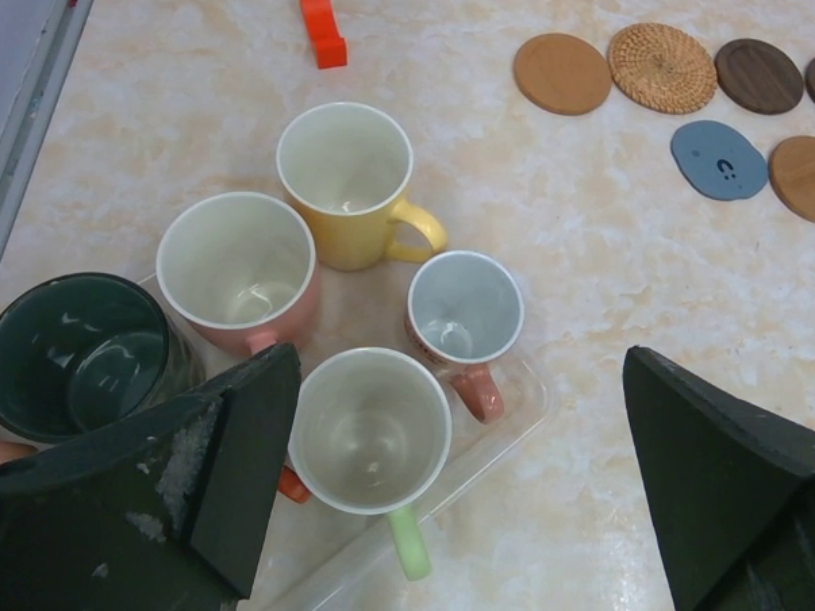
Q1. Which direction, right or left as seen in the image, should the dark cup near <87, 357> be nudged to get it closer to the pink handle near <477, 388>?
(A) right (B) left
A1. A

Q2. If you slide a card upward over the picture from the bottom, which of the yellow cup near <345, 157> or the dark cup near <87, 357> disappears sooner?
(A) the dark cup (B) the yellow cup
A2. A

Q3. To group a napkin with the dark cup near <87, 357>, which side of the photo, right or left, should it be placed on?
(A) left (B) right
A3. A

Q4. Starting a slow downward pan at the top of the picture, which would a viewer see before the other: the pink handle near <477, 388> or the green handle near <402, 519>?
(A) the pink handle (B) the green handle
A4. A

